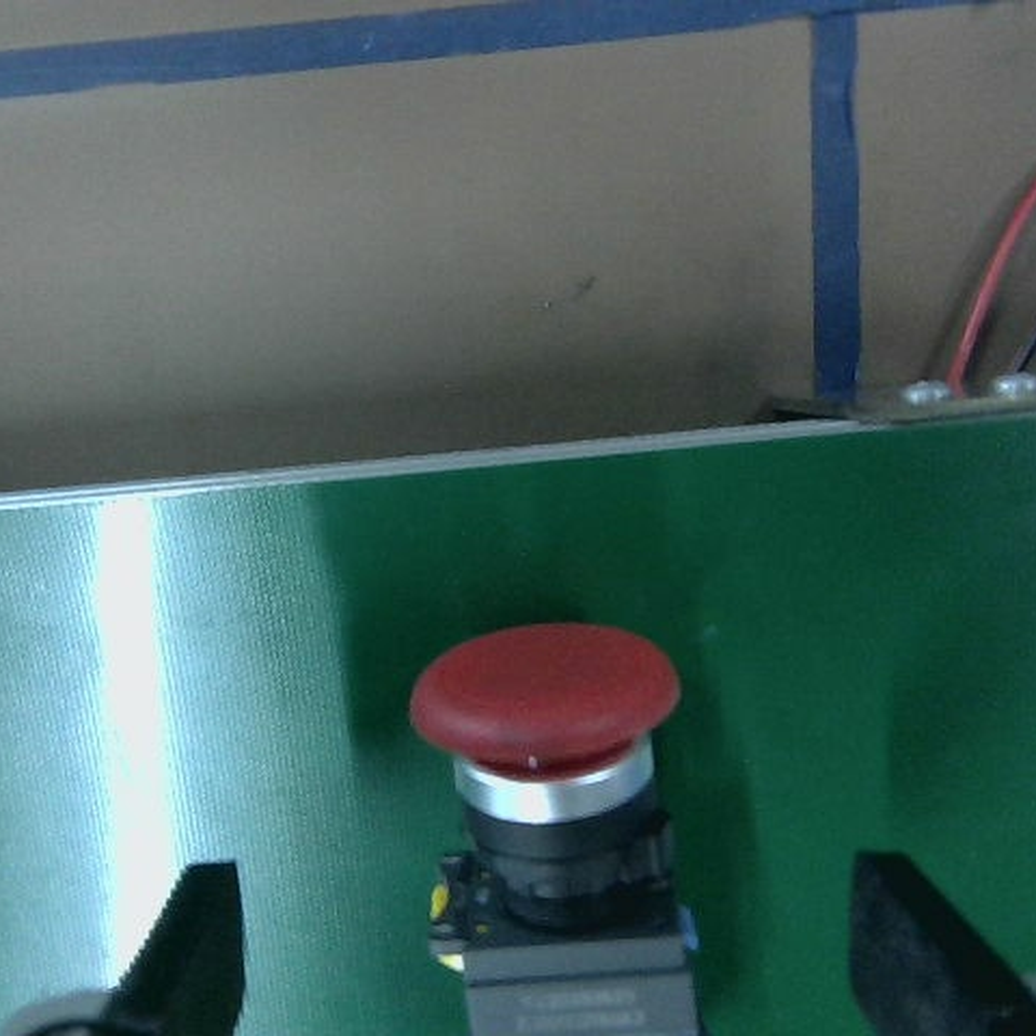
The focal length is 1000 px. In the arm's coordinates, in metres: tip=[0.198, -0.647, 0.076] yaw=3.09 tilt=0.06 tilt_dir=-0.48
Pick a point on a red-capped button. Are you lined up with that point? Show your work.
Red-capped button: at (551, 700)
Where the gripper would land: (540, 879)
Gap right in the picture ≈ 0.002 m
Gap up in the picture ≈ 0.032 m
Picture right, in the arm's axes = (cos(yaw), sin(yaw)) = (cos(3.09), sin(3.09)) = (-0.999, 0.052)
Picture up, in the arm's axes = (-sin(yaw), cos(yaw)) = (-0.052, -0.999)
Move = gap right × picture right + gap up × picture up = 0.002 × (-0.999, 0.052) + 0.032 × (-0.052, -0.999) = (-0.004, -0.032) m
New position = tip + move = (0.198, -0.647) + (-0.004, -0.032) = (0.194, -0.679) m
Length of the move = √((-0.004)² + (-0.032)²) = 0.032 m
Lined up (within 0.02 m)? 0.032 ≥ 0.02, so no
